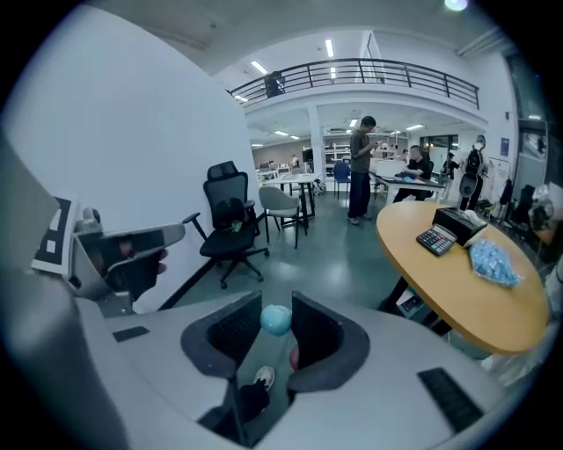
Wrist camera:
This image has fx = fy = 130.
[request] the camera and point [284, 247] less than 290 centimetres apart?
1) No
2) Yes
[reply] 2
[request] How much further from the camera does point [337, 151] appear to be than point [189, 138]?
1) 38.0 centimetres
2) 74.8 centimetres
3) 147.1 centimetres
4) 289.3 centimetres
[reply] 4
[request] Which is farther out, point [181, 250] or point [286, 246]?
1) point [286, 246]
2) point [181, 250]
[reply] 1
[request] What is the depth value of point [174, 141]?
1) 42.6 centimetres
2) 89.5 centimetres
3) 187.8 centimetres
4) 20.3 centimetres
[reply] 2
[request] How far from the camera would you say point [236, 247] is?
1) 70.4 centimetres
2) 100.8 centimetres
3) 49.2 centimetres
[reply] 2
